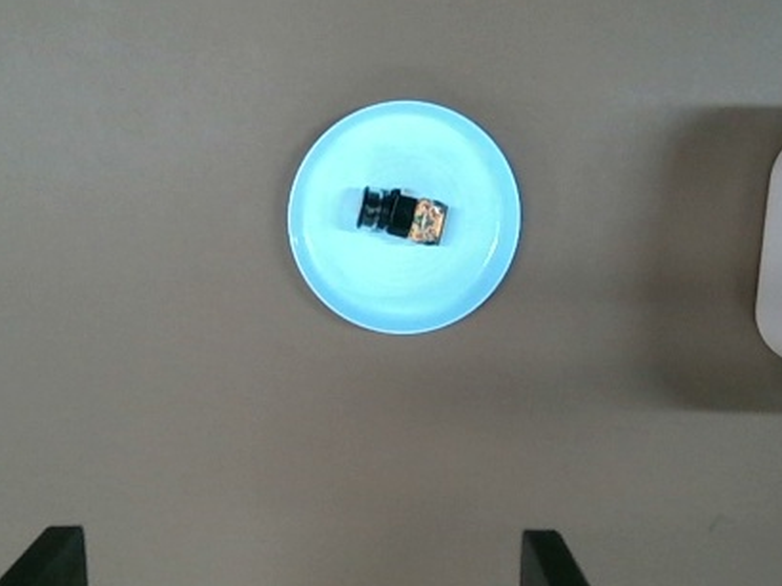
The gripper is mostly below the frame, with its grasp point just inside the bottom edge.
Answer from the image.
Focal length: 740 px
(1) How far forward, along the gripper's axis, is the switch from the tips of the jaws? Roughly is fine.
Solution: Approx. 42cm.
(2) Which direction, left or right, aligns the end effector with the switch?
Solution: Hmm, right.
